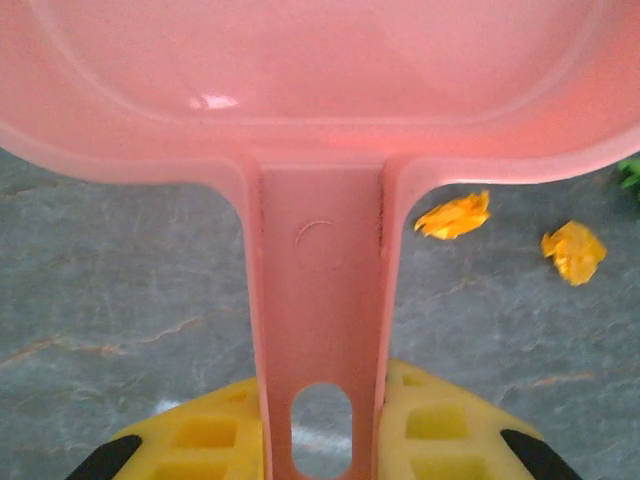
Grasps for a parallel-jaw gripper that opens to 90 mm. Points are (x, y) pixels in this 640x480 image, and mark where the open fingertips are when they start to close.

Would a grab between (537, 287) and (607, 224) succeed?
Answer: Yes

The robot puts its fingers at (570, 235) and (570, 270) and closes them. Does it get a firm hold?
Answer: No

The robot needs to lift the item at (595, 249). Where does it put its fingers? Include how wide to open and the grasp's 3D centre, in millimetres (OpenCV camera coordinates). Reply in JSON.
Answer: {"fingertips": [[567, 210], [573, 296]], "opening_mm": 72, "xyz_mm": [213, 10, 326]}

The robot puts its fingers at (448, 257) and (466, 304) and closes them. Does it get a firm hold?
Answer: No

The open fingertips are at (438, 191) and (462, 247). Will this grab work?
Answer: Yes

